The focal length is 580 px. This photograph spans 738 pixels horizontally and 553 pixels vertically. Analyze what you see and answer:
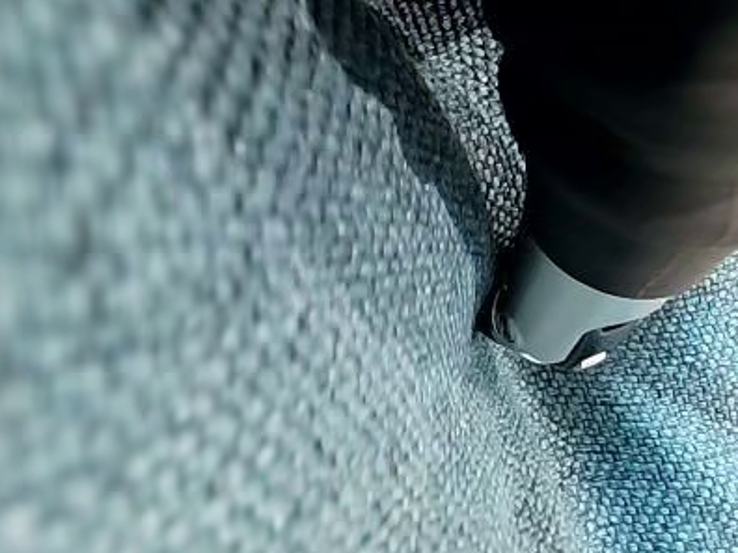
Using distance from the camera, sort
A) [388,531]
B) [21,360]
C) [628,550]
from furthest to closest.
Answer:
[628,550] → [388,531] → [21,360]

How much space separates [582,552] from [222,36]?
96 mm

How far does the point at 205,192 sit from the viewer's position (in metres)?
0.050

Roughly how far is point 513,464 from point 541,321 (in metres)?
0.024

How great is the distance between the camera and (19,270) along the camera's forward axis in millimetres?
40

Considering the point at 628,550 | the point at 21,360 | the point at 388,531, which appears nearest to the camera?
the point at 21,360

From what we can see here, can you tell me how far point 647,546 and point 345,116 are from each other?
0.091 meters

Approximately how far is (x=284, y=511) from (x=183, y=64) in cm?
4.2

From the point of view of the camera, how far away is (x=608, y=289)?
0.235 feet

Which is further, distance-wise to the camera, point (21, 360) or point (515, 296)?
point (515, 296)

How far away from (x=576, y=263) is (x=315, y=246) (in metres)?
0.033

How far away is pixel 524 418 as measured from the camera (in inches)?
3.90

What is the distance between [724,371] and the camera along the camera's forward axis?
0.109 m

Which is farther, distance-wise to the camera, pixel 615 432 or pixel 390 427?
pixel 615 432

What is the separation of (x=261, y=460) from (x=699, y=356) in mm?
90

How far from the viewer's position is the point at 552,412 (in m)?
0.104

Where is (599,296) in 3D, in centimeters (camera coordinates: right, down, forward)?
(2.9, 0.3, 7.3)

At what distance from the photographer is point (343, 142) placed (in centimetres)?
6.4

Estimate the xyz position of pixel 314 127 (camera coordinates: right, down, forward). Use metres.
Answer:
(-0.006, -0.016, 0.060)

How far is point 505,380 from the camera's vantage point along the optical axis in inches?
3.88

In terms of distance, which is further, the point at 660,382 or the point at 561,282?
the point at 660,382

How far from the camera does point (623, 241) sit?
0.214 feet

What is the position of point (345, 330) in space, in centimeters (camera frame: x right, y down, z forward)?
(-0.3, 0.6, 6.5)
